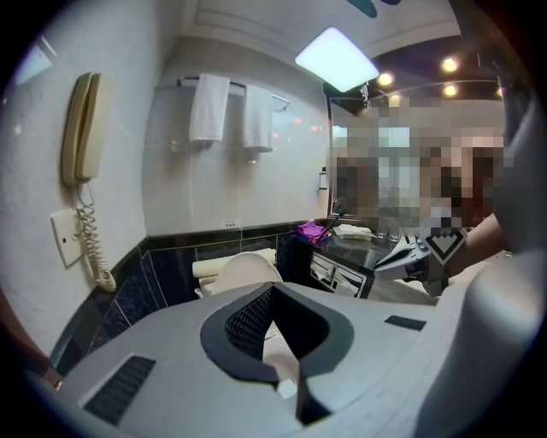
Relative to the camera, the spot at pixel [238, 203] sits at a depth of 64.4 centimetres.
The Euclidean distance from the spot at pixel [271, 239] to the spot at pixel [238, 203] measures 29.5 centimetres.
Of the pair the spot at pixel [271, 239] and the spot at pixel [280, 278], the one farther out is the spot at pixel [271, 239].
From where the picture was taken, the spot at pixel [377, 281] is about 39.7 centimetres away.
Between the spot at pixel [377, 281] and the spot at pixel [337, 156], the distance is 100.5 centimetres.
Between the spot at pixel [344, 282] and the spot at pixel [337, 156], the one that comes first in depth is the spot at pixel [344, 282].
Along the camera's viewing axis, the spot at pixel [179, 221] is 52.0 centimetres out.
